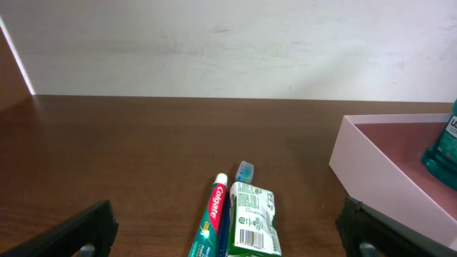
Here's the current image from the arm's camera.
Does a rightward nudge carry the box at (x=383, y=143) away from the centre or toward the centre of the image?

away from the centre

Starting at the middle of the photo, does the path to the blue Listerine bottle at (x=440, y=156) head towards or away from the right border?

towards

